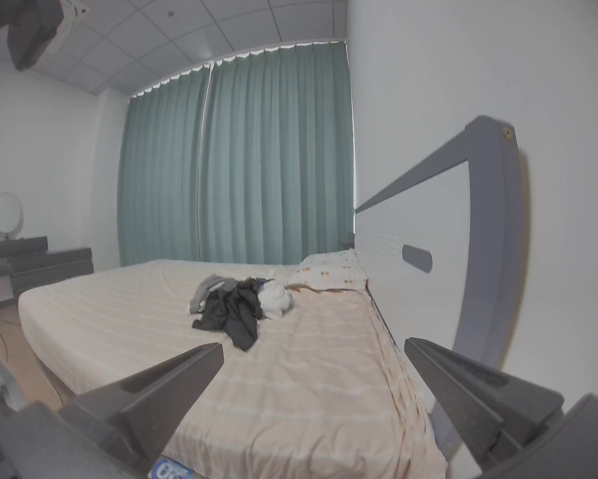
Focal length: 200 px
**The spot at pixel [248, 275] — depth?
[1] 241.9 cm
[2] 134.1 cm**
2

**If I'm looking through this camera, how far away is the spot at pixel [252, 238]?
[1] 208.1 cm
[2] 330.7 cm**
1

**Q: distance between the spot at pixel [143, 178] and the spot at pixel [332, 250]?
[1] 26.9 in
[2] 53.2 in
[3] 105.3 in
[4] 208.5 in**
3

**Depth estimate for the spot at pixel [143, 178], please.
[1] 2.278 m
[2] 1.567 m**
1

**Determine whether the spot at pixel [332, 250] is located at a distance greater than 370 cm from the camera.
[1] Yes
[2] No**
2

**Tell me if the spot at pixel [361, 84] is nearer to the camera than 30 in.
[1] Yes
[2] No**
2

